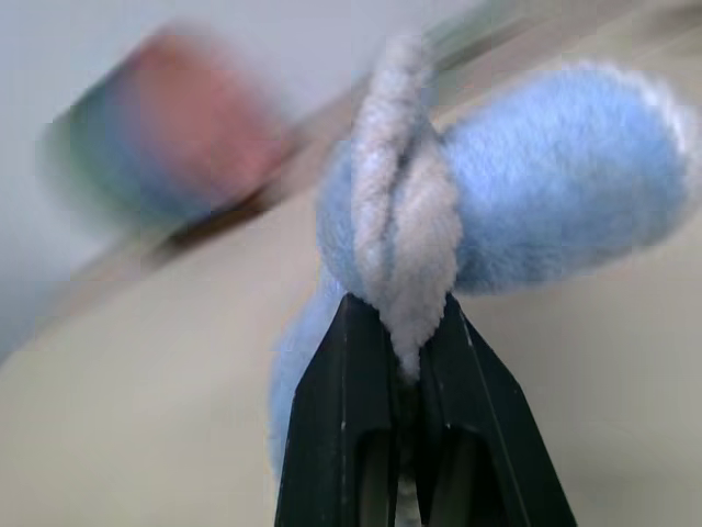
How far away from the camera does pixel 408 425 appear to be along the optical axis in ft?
0.218

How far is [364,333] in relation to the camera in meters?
0.066

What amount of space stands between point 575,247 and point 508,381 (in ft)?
0.092

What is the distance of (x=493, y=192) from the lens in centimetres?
7.5

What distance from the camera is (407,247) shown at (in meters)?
0.065

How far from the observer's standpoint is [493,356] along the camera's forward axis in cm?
6.5

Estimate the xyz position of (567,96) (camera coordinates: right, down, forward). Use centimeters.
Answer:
(4.0, -3.0, 7.8)

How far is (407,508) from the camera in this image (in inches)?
2.88

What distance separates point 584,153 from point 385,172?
34mm

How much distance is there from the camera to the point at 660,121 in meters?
0.072

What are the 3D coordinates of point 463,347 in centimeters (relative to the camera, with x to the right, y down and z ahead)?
(1.8, 1.3, 6.5)

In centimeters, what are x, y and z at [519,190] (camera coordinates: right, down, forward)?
(3.0, -1.2, 7.4)

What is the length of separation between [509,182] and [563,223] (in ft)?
0.037

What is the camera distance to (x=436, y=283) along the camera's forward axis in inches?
2.62

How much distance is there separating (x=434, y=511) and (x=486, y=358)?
25 millimetres

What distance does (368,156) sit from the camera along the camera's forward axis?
69mm

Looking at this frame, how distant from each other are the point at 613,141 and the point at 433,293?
4.0 cm
